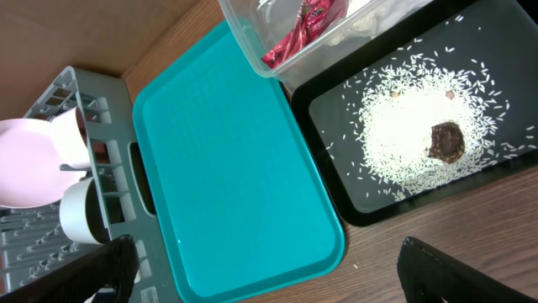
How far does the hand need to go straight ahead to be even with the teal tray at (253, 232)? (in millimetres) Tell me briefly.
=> Roughly 248 mm ahead of the tips.
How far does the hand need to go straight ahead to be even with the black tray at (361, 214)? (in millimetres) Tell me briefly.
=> Roughly 204 mm ahead of the tips.
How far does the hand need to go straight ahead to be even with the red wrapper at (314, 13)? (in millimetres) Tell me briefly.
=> Roughly 289 mm ahead of the tips.
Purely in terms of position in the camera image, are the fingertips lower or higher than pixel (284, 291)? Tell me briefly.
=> In the camera image, the fingertips appear higher than pixel (284, 291).
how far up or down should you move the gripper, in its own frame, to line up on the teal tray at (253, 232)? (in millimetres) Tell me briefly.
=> It's 210 mm down in the gripper's frame.
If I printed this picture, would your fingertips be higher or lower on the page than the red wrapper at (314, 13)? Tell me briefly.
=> In the picture, the fingertips appear lower than the red wrapper at (314, 13).
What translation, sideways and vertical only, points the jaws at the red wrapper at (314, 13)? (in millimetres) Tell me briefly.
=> 55 mm right and 85 mm up, roughly.
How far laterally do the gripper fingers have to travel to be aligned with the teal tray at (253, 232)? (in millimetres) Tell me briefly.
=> Should be 21 mm left.
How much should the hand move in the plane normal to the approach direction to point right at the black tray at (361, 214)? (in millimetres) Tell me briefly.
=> Go 117 mm right and 141 mm down.
